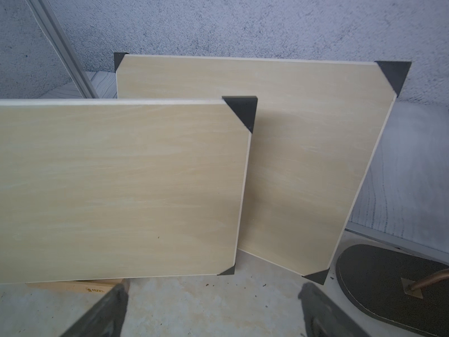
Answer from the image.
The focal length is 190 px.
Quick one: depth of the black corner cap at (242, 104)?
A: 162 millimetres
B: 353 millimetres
A
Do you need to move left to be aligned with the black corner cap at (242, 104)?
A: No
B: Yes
A
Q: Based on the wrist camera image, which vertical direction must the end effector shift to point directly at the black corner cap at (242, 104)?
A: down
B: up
B
